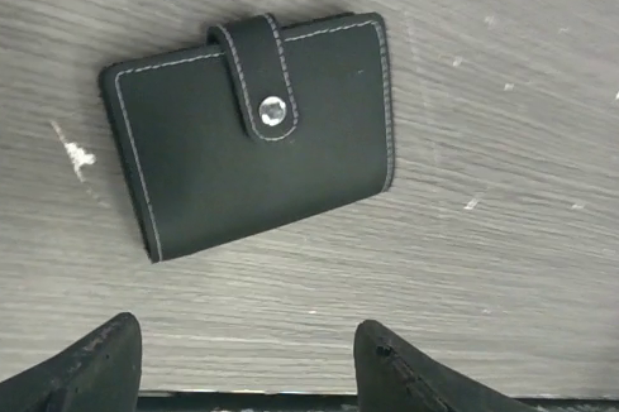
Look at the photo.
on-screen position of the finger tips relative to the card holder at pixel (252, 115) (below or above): below
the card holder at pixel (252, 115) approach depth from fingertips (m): 0.077
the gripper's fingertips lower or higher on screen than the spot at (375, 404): higher
